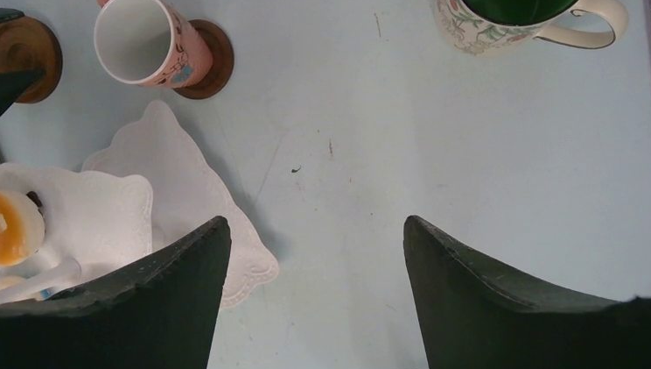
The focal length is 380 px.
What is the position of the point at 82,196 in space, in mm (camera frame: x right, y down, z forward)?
(-210, 11, 318)

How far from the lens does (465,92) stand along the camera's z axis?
1.287ft

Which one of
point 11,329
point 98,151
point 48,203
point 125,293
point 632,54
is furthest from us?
point 98,151

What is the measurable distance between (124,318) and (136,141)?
424 mm

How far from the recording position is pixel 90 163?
0.450 metres

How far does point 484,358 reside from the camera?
78 millimetres

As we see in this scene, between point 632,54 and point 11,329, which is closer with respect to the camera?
point 11,329

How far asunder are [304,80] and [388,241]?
0.663 ft

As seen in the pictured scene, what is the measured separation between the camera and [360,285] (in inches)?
17.06

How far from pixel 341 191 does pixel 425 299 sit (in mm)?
306

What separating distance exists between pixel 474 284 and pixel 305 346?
0.413 meters

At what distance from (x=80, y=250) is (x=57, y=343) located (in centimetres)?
33.5

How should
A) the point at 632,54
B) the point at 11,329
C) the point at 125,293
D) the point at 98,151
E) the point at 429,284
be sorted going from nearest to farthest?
the point at 11,329 → the point at 125,293 → the point at 429,284 → the point at 632,54 → the point at 98,151

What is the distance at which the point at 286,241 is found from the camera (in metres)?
0.442

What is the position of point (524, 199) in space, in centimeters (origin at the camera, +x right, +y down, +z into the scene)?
(20.7, 1.5, 39.5)

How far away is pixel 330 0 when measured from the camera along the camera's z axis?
403 mm

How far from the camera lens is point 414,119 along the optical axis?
40.3 centimetres

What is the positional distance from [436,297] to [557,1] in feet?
1.015

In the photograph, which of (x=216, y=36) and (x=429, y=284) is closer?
(x=429, y=284)

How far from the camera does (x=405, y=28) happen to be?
0.394 m

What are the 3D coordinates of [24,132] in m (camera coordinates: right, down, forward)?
(-0.401, -0.069, 0.484)

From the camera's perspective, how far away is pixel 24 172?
1.067ft
